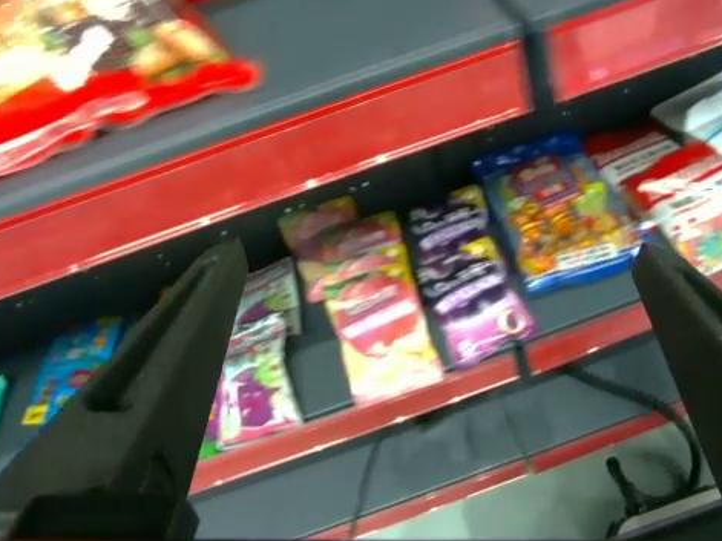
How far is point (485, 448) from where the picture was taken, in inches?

36.2

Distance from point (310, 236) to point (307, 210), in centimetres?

3.8

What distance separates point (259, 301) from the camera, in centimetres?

72.4

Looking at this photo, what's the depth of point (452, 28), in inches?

11.6

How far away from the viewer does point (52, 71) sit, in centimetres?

29.5

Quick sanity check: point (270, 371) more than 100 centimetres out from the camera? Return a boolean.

False

